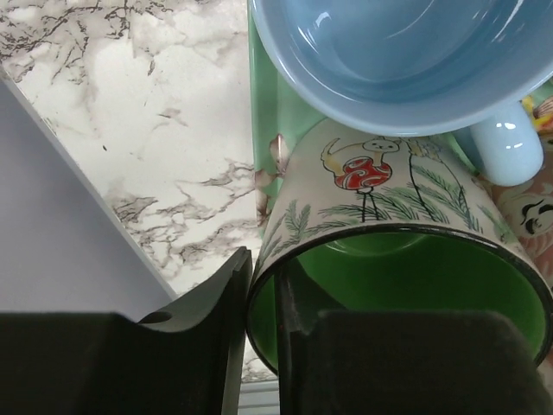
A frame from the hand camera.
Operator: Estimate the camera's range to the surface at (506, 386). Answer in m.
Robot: Approx. 0.029 metres.
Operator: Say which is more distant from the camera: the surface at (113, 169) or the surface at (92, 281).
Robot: The surface at (92, 281).
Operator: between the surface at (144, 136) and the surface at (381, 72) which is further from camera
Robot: The surface at (144, 136).
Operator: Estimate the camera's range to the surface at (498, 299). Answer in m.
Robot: Approx. 0.128 metres.
